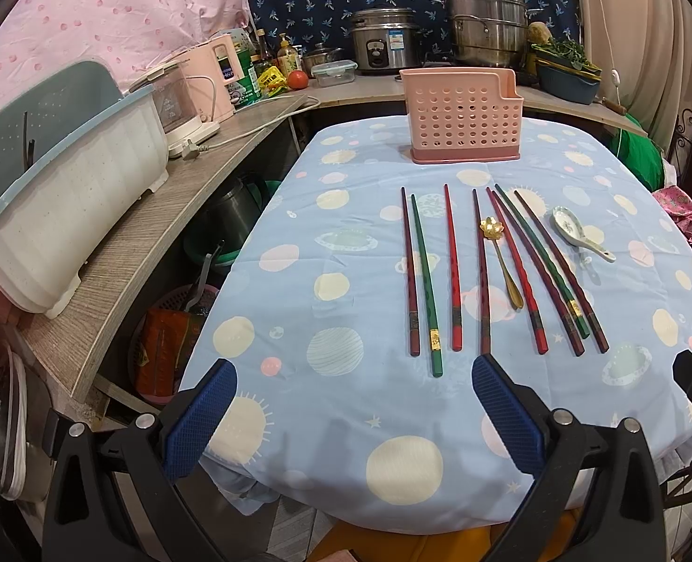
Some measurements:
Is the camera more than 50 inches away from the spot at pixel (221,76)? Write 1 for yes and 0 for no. 0
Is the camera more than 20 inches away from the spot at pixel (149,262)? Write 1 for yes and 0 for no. 0
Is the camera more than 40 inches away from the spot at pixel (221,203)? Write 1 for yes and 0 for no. 0
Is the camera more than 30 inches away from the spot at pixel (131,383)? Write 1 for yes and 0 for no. 0
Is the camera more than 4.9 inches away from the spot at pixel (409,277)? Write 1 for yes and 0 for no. 1
